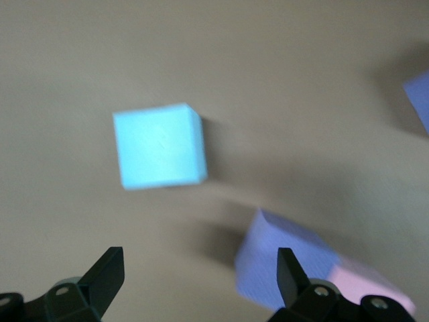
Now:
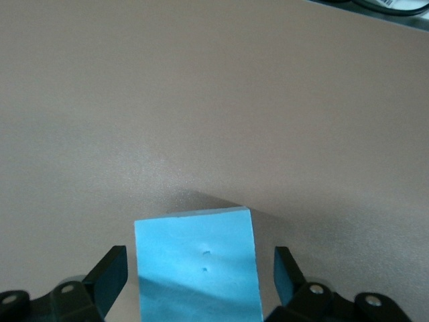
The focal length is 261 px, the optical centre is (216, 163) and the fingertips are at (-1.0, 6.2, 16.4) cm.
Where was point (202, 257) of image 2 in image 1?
[161, 139]
